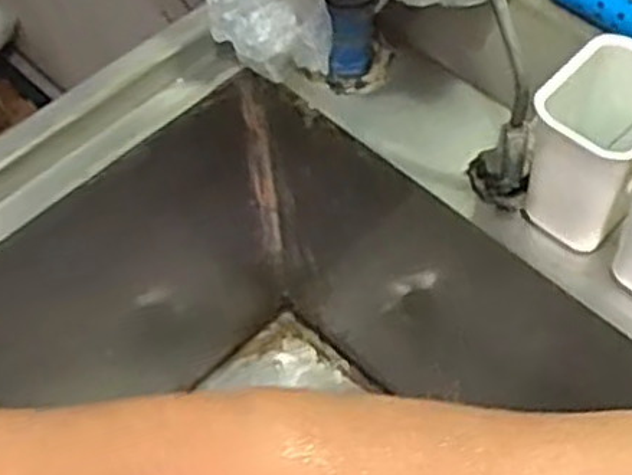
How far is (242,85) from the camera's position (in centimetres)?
74.2

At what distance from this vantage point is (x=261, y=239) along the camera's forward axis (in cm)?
92.0

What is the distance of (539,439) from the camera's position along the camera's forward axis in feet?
1.11

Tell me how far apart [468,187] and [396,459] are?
0.34 meters

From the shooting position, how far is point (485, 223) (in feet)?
2.09

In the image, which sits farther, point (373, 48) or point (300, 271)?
point (300, 271)

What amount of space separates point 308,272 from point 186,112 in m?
0.29

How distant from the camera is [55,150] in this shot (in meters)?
0.68

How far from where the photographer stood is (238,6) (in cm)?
71.2

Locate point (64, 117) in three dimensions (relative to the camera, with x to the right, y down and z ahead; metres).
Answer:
(-0.178, -0.086, 0.672)

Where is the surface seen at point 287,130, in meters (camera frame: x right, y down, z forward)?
(-0.023, -0.087, 0.758)

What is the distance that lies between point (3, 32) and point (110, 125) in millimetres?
1267

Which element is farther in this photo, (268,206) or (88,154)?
(268,206)

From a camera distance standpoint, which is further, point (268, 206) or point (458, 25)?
point (268, 206)

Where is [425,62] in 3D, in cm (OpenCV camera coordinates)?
(8.7, -13.9, 72.9)

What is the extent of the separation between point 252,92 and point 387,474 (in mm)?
470

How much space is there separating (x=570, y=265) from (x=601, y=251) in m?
0.02

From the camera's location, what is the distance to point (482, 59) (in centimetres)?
68.8

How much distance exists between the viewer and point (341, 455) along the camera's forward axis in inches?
13.17

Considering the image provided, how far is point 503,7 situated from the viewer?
56.4 cm

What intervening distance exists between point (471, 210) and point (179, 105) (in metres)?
0.24

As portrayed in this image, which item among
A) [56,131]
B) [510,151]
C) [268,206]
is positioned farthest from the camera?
[268,206]

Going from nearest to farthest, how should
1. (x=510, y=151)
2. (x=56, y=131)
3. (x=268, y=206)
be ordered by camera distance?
(x=510, y=151) → (x=56, y=131) → (x=268, y=206)
